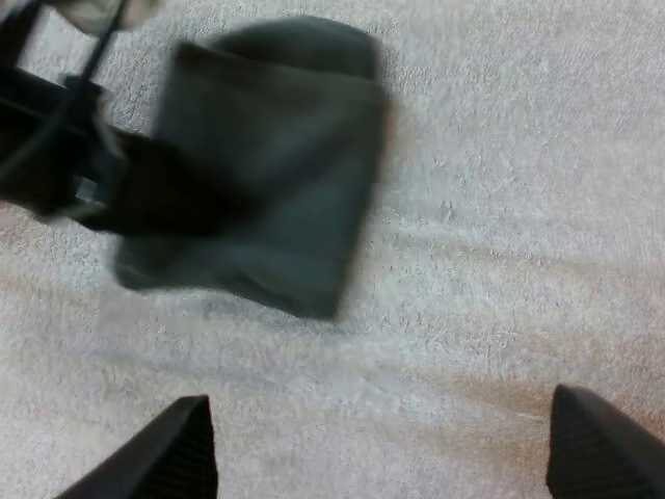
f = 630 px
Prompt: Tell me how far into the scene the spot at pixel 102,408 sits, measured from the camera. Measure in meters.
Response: 0.397 meters

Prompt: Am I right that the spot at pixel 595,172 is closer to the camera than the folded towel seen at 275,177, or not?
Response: yes

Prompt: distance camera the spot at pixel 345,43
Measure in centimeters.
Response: 38.3 centimeters

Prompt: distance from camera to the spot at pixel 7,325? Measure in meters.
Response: 0.431 meters

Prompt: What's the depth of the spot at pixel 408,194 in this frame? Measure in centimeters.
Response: 35.4 centimeters

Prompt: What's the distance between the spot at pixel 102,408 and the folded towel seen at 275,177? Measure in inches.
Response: 7.1 inches

